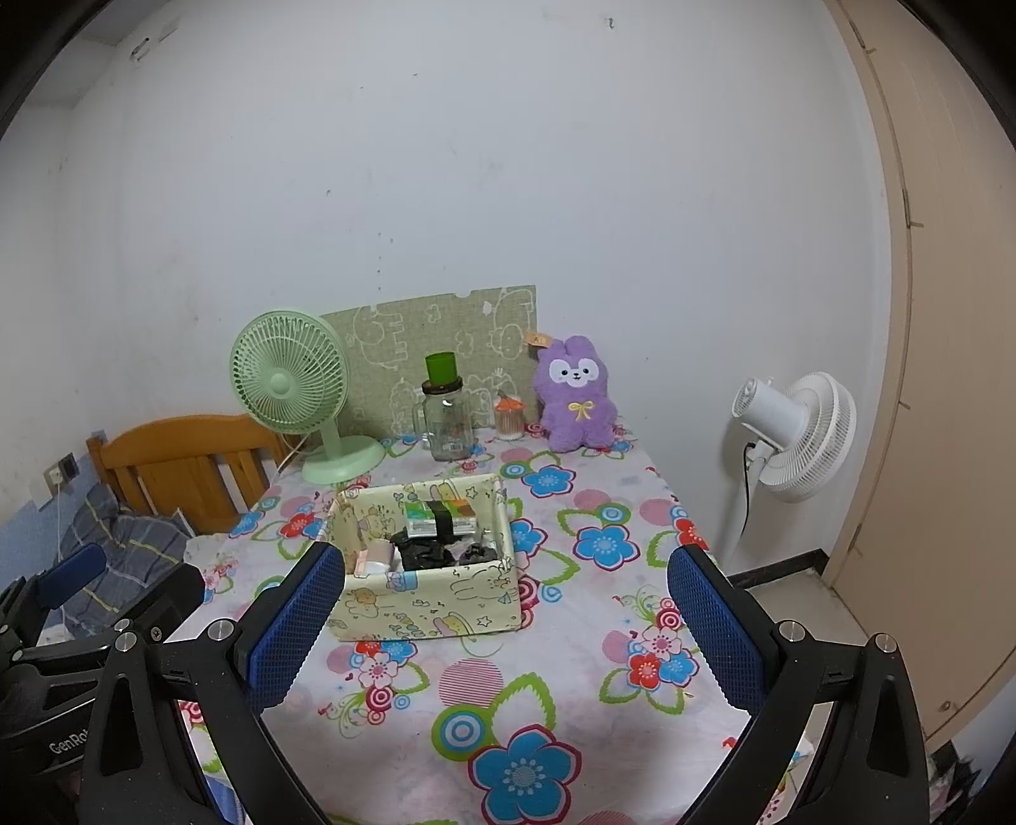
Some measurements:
What's the purple plush rabbit's width? In millimeters, please. Leave out the unit.
119

Of the fabric storage box and the bedsheet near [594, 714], which is a longer way from the camera?
fabric storage box

Tell me how far into the scene the purple plush rabbit sits, measured from the camera. In millimeters, please. Leave out the unit.
673

